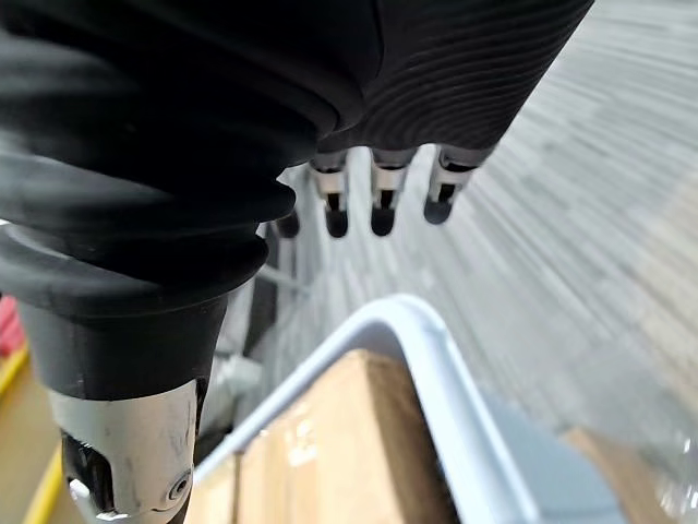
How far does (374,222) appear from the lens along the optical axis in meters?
0.177

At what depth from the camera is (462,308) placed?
739mm

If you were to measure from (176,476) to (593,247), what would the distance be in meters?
0.707

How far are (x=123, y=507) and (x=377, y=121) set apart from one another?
99 mm

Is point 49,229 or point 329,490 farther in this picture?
point 329,490

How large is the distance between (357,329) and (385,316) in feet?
0.081

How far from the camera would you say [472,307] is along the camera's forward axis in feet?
2.373

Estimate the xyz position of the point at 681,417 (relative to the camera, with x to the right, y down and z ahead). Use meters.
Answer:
(0.439, 0.183, 0.415)

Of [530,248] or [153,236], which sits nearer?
[153,236]

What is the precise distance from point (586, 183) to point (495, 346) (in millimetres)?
365

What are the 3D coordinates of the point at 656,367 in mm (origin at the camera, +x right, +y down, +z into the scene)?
(440, 128, 455)

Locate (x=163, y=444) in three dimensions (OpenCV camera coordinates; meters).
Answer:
(-0.035, 0.033, 0.065)

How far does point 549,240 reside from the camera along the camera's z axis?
25.61 inches

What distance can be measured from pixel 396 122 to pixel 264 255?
0.046 meters

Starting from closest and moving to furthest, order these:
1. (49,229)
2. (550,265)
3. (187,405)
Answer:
(49,229) < (187,405) < (550,265)

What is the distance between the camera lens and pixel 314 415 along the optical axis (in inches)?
9.16

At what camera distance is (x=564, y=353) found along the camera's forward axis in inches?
21.58

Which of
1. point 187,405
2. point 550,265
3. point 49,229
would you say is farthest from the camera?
point 550,265

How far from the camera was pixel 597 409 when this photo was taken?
0.486 meters

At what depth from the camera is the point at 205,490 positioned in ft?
1.073

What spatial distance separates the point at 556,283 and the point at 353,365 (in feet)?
1.755

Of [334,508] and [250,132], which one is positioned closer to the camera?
[250,132]

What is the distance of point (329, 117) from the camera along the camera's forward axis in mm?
61
